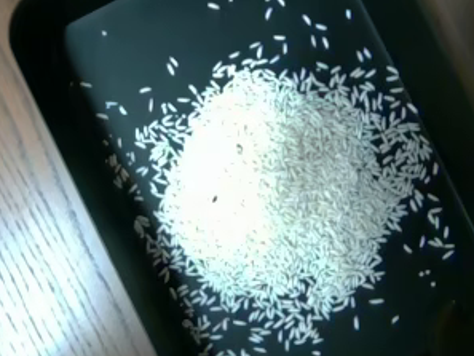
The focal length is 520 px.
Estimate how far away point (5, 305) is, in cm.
29.4
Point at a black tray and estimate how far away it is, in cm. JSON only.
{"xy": [115, 16], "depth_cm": 28.7}
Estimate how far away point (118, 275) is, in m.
0.270
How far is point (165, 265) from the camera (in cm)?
28.6
